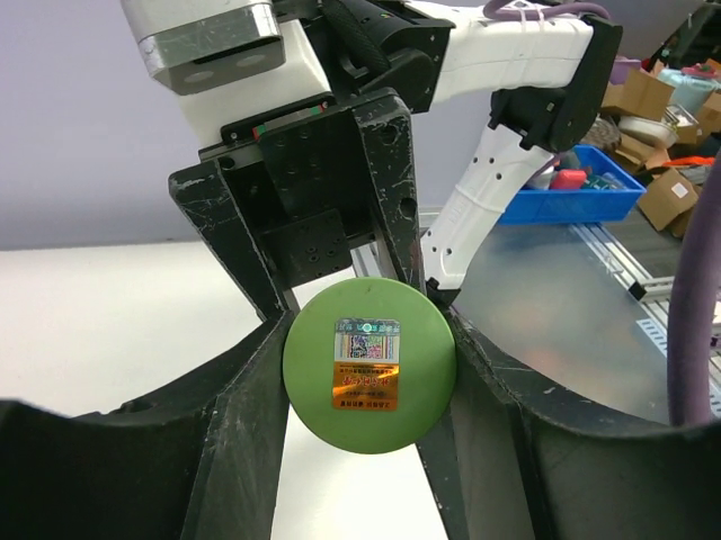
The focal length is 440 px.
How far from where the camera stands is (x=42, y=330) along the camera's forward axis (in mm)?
576

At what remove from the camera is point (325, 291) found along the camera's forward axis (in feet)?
0.420

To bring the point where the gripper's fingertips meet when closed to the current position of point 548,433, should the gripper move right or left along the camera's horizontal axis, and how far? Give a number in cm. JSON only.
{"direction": "right", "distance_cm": 2.5}

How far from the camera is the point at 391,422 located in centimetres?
12.1

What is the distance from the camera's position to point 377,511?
485 mm

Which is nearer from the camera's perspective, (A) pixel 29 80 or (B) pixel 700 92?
(A) pixel 29 80

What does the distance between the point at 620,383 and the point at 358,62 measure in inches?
25.28

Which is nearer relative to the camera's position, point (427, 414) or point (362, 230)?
point (427, 414)

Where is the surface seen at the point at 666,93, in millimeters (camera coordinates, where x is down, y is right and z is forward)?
(-1240, 2102, 3046)

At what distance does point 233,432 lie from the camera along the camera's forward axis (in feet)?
0.272

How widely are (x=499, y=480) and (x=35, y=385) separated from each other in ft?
2.023

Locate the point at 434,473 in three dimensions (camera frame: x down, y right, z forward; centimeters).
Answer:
(24.3, 8.1, 52.5)

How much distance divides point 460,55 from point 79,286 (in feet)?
2.010

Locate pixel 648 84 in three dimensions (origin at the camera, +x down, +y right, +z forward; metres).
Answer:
(-1.326, 2.011, 3.101)

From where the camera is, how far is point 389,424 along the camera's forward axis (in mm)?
121

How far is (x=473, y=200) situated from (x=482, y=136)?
0.071 meters

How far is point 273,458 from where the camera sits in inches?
4.53

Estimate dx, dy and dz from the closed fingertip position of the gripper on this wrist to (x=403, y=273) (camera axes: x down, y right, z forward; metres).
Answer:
(-0.018, 0.016, 0.047)

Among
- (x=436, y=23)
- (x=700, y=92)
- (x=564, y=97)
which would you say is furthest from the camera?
(x=700, y=92)

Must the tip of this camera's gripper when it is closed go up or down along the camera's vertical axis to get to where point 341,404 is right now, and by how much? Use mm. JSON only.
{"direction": "down", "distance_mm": 18}

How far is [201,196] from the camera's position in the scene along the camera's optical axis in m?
0.169

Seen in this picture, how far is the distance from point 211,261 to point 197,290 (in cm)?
6.5

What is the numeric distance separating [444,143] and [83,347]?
675mm

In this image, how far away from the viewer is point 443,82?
30.5 cm

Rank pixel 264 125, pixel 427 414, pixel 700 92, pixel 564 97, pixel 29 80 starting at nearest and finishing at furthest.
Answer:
pixel 427 414 → pixel 264 125 → pixel 564 97 → pixel 29 80 → pixel 700 92

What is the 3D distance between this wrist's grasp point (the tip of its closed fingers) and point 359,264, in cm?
59.0

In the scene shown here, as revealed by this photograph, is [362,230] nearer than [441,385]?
No
